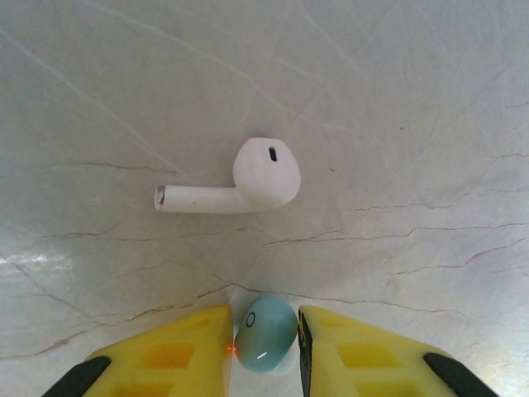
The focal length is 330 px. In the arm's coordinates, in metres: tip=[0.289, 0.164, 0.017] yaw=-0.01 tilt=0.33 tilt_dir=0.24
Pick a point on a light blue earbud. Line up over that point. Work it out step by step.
Light blue earbud: at (267, 332)
Going straight down, the gripper lands at: (265, 322)
Offset right in the image ≈ -0.002 m
Offset up in the image ≈ 0.002 m
Image right, in the arm's axes = (cos(yaw), sin(yaw)) = (cos(-0.01), sin(-0.01)) = (1.000, -0.010)
Image up, in the arm's axes = (-sin(yaw), cos(yaw)) = (0.010, 1.000)
Move = offset right * image right + offset up * image up = -0.002 * (1.000, -0.010) + 0.002 * (0.010, 1.000) = (-0.002, 0.002) m
Goal = tip + move = (0.289, 0.164) + (-0.002, 0.002) = (0.287, 0.166) m
Length of the move = sqrt((-0.002)^2 + 0.002^2) = 0.003 m
Lined up already (within 0.02 m)? 0.003 < 0.02, so yes
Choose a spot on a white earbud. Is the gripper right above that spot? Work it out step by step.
White earbud: at (267, 177)
Going straight down, the gripper lands at: (265, 322)
Offset right in the image ≈ 0.000 m
Offset up in the image ≈ 0.045 m
Image right, in the arm's axes = (cos(yaw), sin(yaw)) = (cos(-0.01), sin(-0.01)) = (1.000, -0.010)
Image up, in the arm's axes = (-sin(yaw), cos(yaw)) = (0.010, 1.000)
Move = offset right * image right + offset up * image up = 0.000 * (1.000, -0.010) + 0.045 * (0.010, 1.000) = (0.000, 0.045) m
Goal = tip + move = (0.289, 0.164) + (0.000, 0.045) = (0.289, 0.209) m
Length of the move = sqrt(0.000^2 + 0.045^2) = 0.045 m
Lined up (within 0.02 m)? 0.045 >= 0.02, so no
